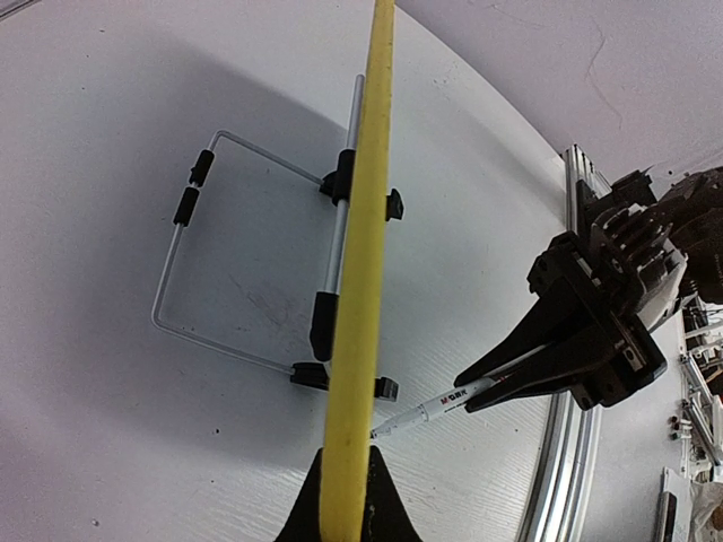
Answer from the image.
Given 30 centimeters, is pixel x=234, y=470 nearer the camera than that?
Yep
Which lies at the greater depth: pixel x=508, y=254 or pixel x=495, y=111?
Pixel x=495, y=111
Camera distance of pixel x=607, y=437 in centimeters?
38.8 centimeters
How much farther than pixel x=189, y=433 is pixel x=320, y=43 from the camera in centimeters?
20.6 centimeters
